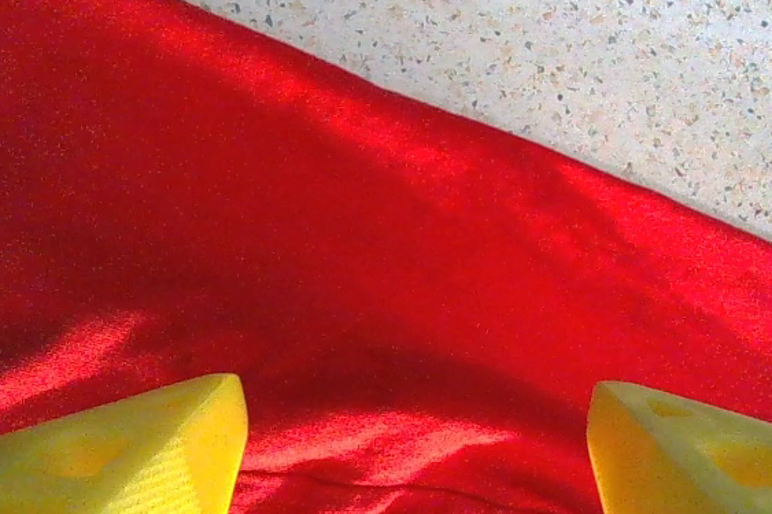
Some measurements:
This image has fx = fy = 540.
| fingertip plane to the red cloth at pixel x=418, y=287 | 6.8 cm |
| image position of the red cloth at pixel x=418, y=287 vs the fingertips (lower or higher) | higher |
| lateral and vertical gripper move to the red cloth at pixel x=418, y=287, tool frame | right by 0.1 cm, down by 2.2 cm |
